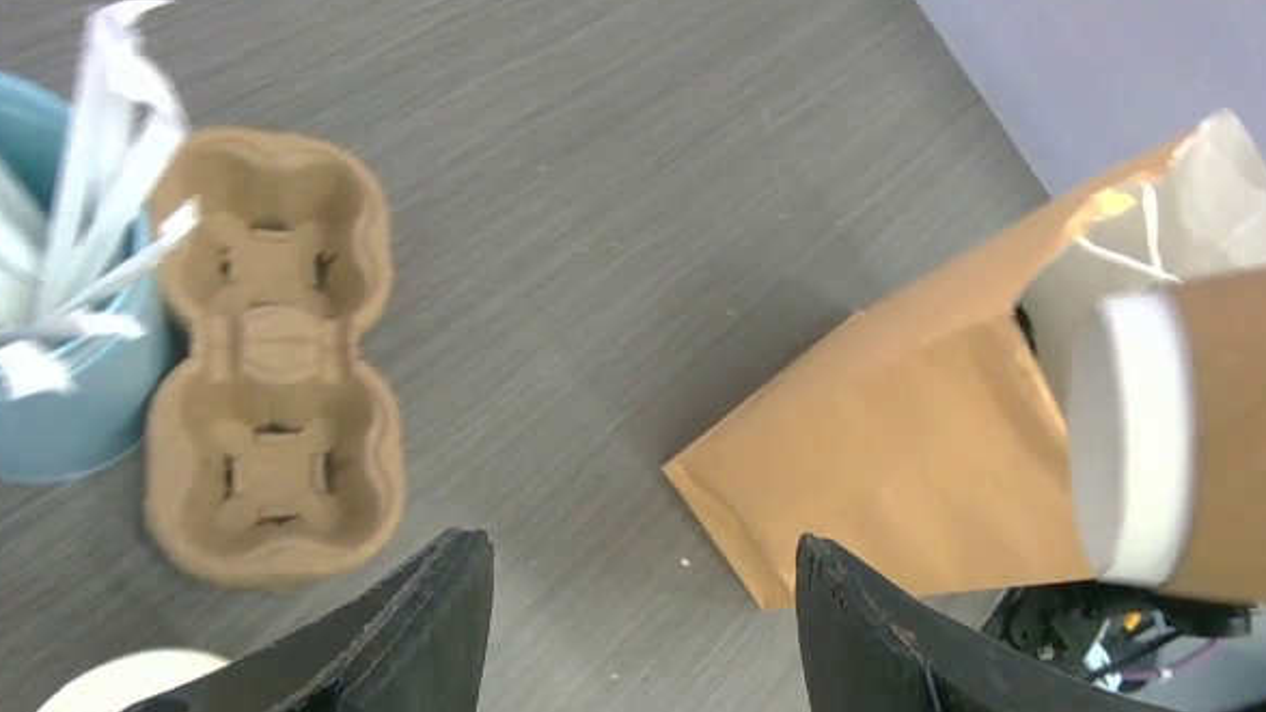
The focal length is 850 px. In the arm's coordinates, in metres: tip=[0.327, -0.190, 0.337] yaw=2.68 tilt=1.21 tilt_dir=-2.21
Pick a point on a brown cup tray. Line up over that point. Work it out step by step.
Brown cup tray: at (277, 434)
Where the gripper would land: (380, 642)
Error right in the image ≈ -0.060 m
Error up in the image ≈ 0.096 m
Image right, in the arm's axes = (cos(yaw), sin(yaw)) = (cos(2.68), sin(2.68)) = (-0.895, 0.445)
Image up, in the arm's axes = (-sin(yaw), cos(yaw)) = (-0.445, -0.895)
Move = error right × image right + error up × image up = -0.060 × (-0.895, 0.445) + 0.096 × (-0.445, -0.895) = (0.011, -0.113) m
Goal = tip + move = (0.327, -0.190) + (0.011, -0.113) = (0.338, -0.303) m
Distance to move = √(0.011² + (-0.113)²) = 0.114 m
Lined up before moving (within 0.02 m)? 0.114 ≥ 0.02, so no
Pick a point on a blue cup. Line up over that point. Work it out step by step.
Blue cup: at (46, 436)
Where the gripper would land: (380, 642)
Error right in the image ≈ -0.142 m
Error up in the image ≈ 0.069 m
Image right, in the arm's axes = (cos(yaw), sin(yaw)) = (cos(2.68), sin(2.68)) = (-0.895, 0.445)
Image up, in the arm's axes = (-sin(yaw), cos(yaw)) = (-0.445, -0.895)
Move = error right × image right + error up × image up = -0.142 × (-0.895, 0.445) + 0.069 × (-0.445, -0.895) = (0.096, -0.125) m
Goal = tip + move = (0.327, -0.190) + (0.096, -0.125) = (0.423, -0.315) m
Distance to move = √(0.096² + (-0.125)²) = 0.158 m
Lined up before moving (within 0.02 m)? 0.158 ≥ 0.02, so no
